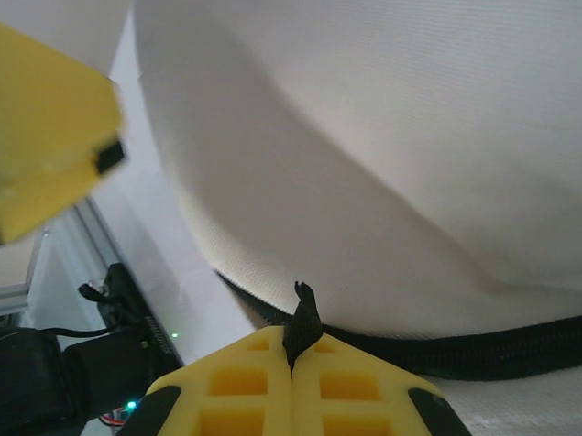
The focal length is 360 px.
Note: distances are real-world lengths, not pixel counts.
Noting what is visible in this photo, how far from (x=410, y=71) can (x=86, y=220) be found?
39.1 centimetres

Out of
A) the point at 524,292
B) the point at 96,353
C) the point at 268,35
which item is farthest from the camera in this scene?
the point at 96,353

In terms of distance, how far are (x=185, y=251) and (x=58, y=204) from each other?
0.478 ft

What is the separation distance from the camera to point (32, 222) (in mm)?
151

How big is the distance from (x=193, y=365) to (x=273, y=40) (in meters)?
0.21

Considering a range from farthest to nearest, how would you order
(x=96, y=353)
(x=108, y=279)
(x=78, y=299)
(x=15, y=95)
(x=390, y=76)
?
(x=78, y=299) > (x=108, y=279) > (x=96, y=353) > (x=390, y=76) > (x=15, y=95)

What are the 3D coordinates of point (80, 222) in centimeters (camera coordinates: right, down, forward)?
(-25.4, 0.5, 42.8)

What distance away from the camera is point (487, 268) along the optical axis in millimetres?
154

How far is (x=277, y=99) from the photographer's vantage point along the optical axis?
8.56 inches

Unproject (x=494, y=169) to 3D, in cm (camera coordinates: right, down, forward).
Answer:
(8.6, -2.0, 15.1)

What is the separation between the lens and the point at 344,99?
196 millimetres

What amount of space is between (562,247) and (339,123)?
11.8cm

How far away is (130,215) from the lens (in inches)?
13.92

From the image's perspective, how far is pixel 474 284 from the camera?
155 mm

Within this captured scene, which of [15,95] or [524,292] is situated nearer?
[15,95]

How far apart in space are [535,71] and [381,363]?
0.446 ft

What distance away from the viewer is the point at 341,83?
0.20 meters

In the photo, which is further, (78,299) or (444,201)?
(78,299)

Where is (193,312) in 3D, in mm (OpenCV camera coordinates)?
(-79, 77, 292)

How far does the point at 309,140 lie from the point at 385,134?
4.4 cm

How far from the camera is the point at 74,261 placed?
44.7 centimetres

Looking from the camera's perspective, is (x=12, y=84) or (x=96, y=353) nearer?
(x=12, y=84)

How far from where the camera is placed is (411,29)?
171 millimetres
